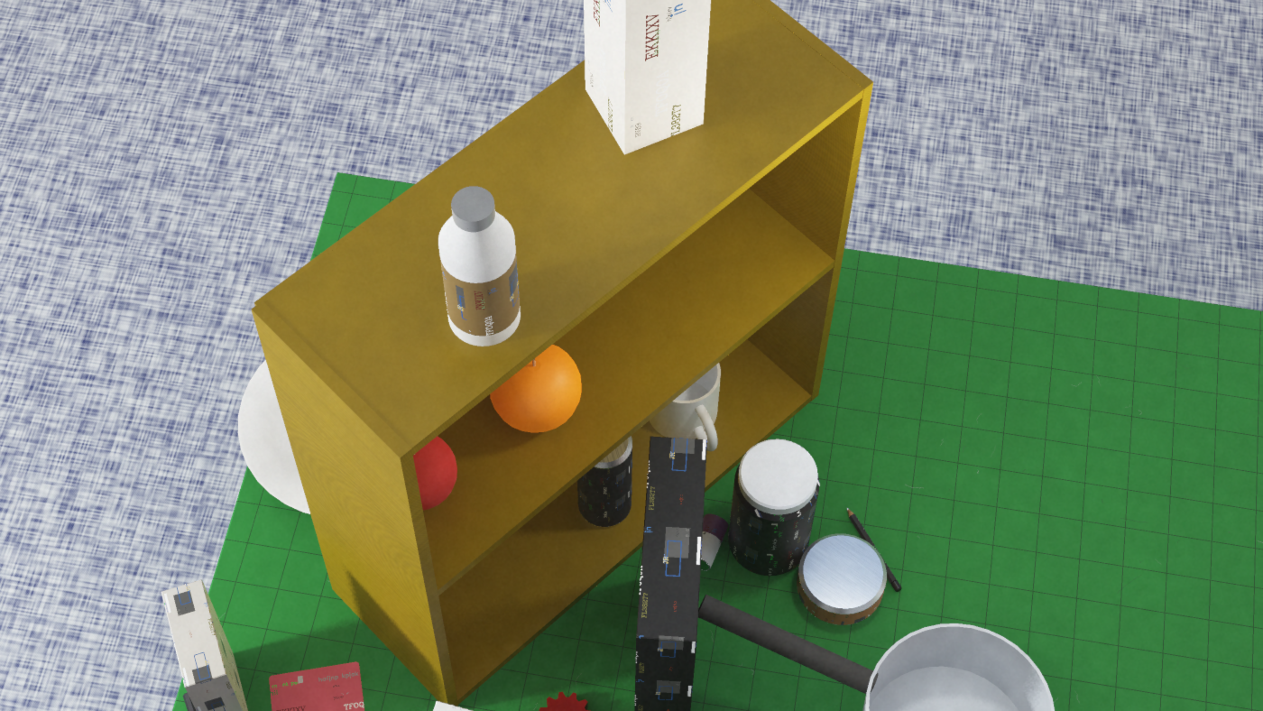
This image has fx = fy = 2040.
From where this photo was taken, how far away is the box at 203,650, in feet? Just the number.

5.8

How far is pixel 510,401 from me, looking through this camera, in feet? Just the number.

5.7

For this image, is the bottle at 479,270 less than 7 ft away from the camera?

Yes.

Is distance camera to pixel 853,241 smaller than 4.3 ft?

No.

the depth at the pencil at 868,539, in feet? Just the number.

6.6

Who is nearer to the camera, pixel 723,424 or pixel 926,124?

pixel 723,424

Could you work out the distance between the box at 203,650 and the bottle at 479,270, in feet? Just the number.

1.7

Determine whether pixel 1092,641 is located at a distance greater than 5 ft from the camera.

Yes.

